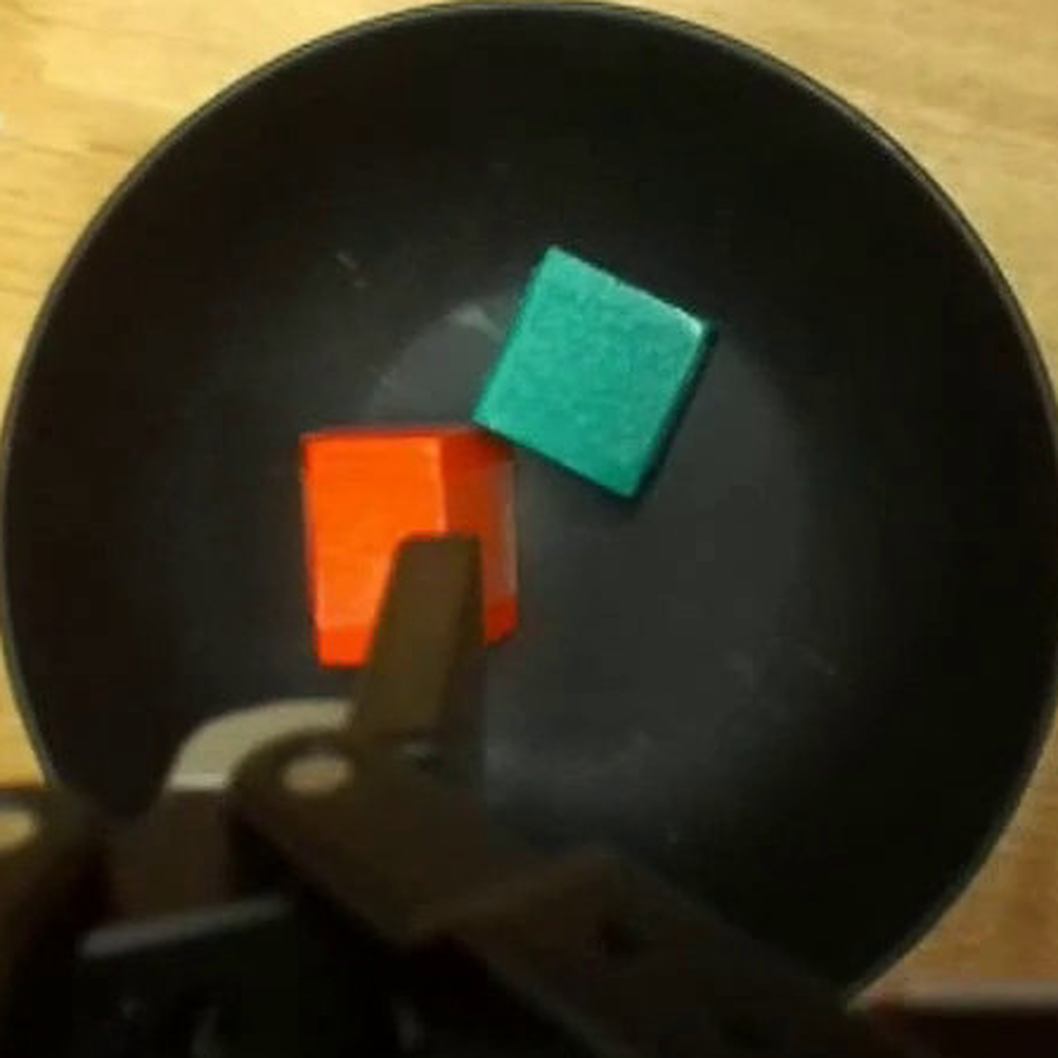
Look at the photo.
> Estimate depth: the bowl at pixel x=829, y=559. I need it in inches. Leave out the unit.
13
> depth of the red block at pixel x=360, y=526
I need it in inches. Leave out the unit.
12
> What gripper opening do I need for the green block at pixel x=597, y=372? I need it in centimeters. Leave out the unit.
3
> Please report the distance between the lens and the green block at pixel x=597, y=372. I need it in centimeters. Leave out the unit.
32
